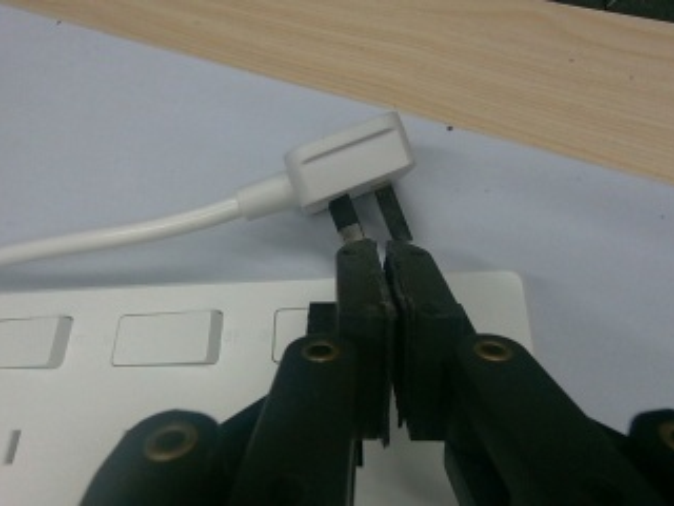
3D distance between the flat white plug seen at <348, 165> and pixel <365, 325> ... 6.1 centimetres.
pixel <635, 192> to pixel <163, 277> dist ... 15.8 centimetres.
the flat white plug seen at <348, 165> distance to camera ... 12.6 centimetres.
